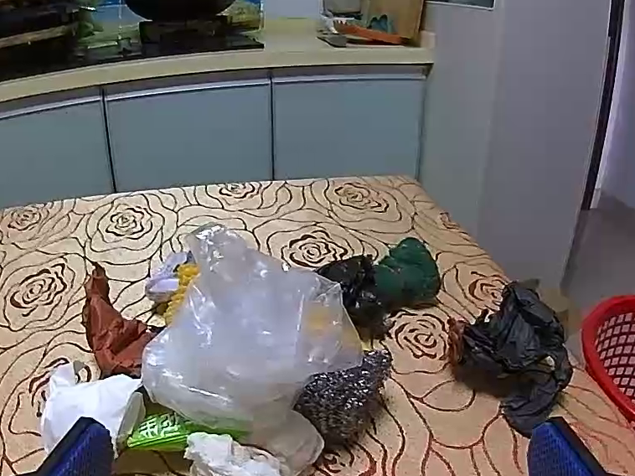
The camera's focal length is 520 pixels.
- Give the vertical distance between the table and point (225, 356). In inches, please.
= 3.4
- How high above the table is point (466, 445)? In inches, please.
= 0.0
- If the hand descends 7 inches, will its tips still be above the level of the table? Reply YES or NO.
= NO.
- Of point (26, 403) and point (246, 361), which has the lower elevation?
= point (26, 403)
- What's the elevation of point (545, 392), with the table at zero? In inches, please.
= 0.6
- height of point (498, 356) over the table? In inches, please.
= 1.4
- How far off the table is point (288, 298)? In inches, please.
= 4.3
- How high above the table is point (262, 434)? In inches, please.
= 1.4
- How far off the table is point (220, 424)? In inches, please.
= 1.8
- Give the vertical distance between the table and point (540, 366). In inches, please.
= 0.9
